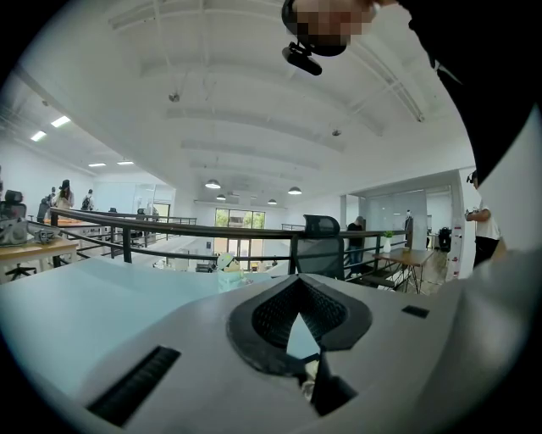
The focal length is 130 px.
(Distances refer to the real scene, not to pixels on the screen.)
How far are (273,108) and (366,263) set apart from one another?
3.590m

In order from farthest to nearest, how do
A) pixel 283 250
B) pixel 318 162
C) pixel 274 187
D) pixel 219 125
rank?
1. pixel 274 187
2. pixel 283 250
3. pixel 318 162
4. pixel 219 125

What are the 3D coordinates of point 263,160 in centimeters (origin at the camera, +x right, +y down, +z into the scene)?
(-15.5, -199.6, 468.6)

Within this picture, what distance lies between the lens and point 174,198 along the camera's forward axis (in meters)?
4.399

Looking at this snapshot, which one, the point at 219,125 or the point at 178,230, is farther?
the point at 219,125

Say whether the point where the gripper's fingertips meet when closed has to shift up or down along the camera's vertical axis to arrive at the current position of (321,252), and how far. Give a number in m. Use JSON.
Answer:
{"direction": "down", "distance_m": 0.245}

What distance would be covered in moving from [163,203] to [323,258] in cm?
592.8

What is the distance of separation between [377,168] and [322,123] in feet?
6.623

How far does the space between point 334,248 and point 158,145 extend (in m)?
5.145

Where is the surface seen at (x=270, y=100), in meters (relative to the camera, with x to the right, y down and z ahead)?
(0.063, -2.532, 2.321)

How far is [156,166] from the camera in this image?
3125mm

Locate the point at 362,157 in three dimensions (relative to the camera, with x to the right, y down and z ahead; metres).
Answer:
(3.025, -1.758, 3.305)

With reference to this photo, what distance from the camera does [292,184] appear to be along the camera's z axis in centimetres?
634.6

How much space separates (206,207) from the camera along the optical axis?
20.248 feet

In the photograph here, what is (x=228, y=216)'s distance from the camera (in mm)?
6328

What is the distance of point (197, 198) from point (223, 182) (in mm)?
1679

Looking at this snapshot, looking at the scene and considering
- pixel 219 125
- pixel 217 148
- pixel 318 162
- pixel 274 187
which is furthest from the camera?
pixel 274 187

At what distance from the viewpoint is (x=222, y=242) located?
22.174 ft

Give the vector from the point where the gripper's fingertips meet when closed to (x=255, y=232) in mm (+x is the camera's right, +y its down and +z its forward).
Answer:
(-104, 102, 852)

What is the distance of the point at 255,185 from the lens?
629.8cm

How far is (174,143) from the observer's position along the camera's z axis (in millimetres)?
3471

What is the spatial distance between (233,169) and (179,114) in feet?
9.545

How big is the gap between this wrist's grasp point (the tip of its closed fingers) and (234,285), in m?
0.305

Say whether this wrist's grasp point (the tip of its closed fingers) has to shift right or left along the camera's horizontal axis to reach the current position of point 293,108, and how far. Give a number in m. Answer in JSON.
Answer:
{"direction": "right", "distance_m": 0.602}

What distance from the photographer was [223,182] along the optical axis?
5939 millimetres

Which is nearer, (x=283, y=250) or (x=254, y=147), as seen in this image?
(x=254, y=147)

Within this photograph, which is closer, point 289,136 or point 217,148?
point 289,136
